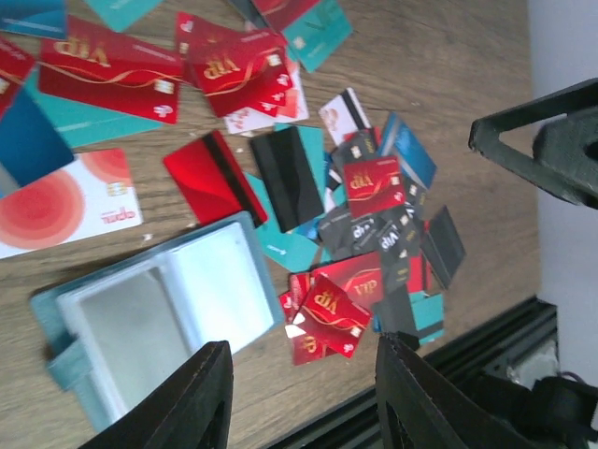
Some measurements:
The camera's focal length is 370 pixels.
(1) If the thin credit card near 204,168 tows the red card near 103,67 behind it, which way is the pair heading in the image, left or right?
Solution: right
(2) Bucketing x into two bins where bin 0 is the right half, which does the red card near 103,67 fall in, column 0 or column 1?
Solution: column 1
